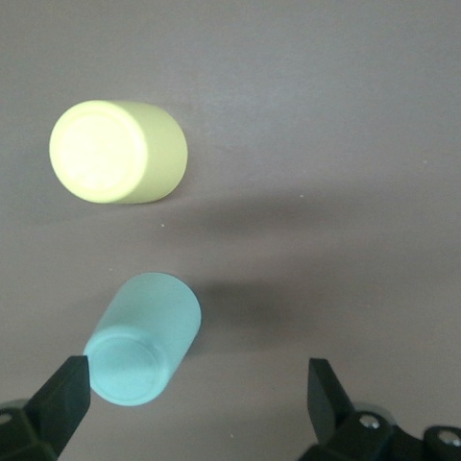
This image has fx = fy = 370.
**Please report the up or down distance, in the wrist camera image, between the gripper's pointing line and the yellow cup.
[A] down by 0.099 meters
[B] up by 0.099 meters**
B

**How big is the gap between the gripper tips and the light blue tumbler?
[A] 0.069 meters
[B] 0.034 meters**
A

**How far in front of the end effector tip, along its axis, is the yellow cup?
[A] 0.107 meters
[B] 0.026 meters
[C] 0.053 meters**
C

